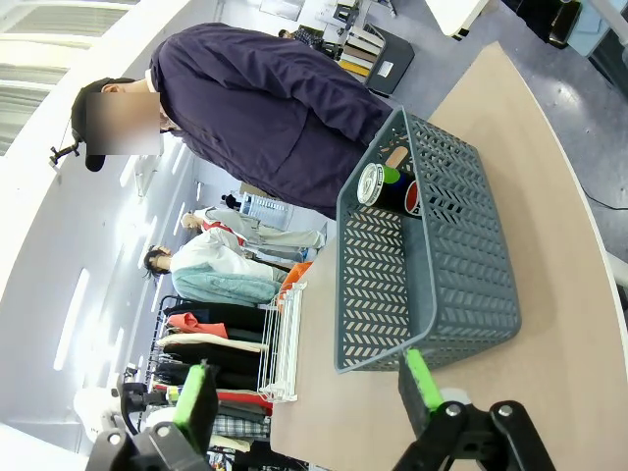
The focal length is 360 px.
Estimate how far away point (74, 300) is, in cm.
275.2
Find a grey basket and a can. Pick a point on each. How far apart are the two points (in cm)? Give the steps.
Grey basket: at (444, 257), depth ≈ 32.1 cm
Can: at (389, 188), depth ≈ 51.9 cm
Gap across the image ≈ 9.5 cm
Depth gap = 51.9 − 32.1 = 19.8 cm
Distance = √(gap across the image² + depth gap²) = √(9.5² + 19.8²) = 22.0 cm
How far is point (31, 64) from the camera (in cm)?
233.7
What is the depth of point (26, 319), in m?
2.125
